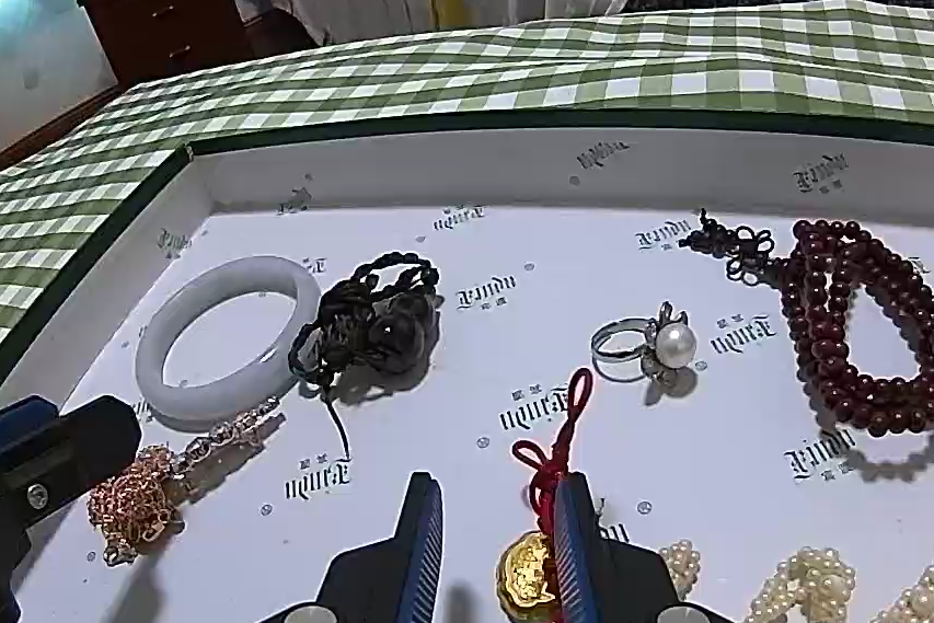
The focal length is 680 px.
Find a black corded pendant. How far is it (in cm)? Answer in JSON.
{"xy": [379, 319], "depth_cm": 18.4}
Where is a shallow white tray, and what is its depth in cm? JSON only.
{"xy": [499, 280], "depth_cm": 20.8}
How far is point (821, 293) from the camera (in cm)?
16.0
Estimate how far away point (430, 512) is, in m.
0.109
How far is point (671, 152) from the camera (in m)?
0.206
